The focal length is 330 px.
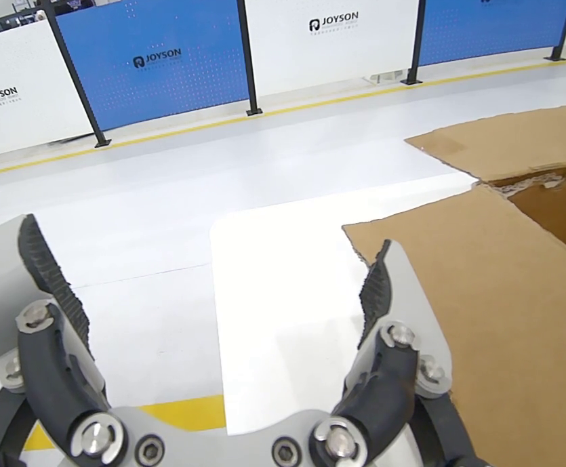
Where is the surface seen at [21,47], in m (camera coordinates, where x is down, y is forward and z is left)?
(-1.458, 2.078, 1.993)

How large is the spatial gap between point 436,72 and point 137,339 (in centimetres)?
356.3

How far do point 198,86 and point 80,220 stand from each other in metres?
1.56

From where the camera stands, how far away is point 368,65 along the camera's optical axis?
2.89 meters

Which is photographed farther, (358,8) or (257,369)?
(358,8)

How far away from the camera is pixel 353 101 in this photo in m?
2.94

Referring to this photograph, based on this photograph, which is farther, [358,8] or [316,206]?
[358,8]

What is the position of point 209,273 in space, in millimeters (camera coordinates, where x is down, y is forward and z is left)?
(174, 1386, 317)

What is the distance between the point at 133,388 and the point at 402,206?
3.207 ft

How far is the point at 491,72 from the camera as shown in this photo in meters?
3.24

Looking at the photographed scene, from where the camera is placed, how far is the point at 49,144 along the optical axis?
2.69 meters

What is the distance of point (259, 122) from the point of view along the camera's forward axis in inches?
106.53

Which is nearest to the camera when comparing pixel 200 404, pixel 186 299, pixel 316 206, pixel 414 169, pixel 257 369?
pixel 257 369

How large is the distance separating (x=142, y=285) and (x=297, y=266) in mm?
1098

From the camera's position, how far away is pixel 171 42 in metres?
2.38

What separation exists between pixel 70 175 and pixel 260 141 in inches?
57.75

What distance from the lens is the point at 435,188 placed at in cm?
58.0

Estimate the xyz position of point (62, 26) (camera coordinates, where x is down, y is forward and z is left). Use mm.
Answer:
(-1579, 2091, 1631)

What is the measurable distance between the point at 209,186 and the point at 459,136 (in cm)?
171.4

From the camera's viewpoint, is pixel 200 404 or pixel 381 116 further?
pixel 381 116

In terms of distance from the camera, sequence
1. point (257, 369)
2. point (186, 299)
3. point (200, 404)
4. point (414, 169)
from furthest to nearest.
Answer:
point (414, 169) > point (186, 299) > point (200, 404) > point (257, 369)

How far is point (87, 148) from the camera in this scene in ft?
8.43

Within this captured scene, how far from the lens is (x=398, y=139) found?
229.8cm
